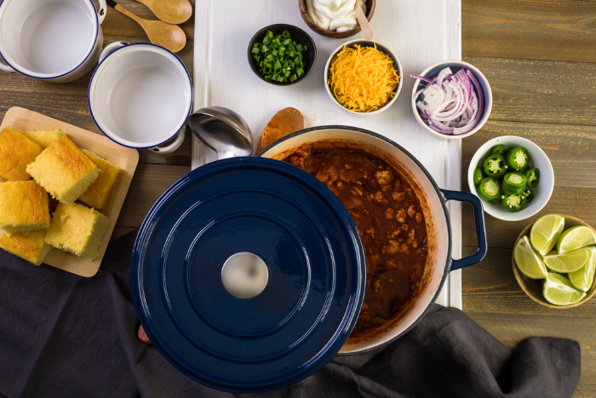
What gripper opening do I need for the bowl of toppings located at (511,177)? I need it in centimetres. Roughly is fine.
11 cm

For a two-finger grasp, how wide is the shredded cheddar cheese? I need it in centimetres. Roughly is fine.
9 cm

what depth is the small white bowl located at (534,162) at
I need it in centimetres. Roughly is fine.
74 cm

